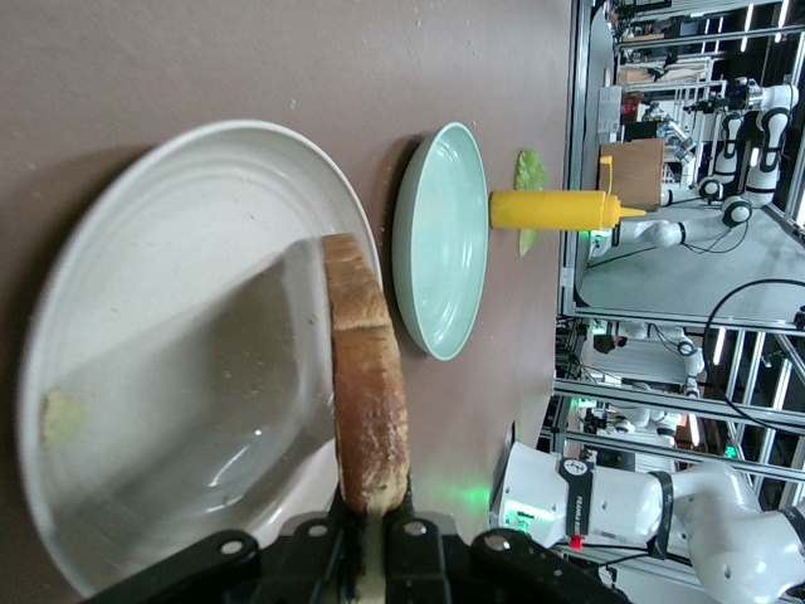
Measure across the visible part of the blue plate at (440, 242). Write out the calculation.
True span ~ 19.0 cm
Opposite edges: (433, 355), (447, 125)
Apparent span = sqrt((447 - 433)**2 + (355 - 125)**2) = 230 px
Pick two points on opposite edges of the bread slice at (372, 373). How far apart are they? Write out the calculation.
True span ~ 1.7 cm
Opposite edges: (334, 376), (401, 372)
Apparent span = sqrt((401 - 334)**2 + (376 - 372)**2) = 67 px
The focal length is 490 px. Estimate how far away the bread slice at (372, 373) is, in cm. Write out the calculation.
Distance from the camera = focal length * true span / apparent span = 490 * 1.7 / 67 = 12.4 cm
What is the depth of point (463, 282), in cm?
50.4
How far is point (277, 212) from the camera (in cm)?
23.4
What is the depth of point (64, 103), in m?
0.150
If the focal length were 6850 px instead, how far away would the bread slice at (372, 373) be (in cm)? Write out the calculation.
Distance from the camera = focal length * true span / apparent span = 6850 * 1.7 / 67 = 173.8 cm
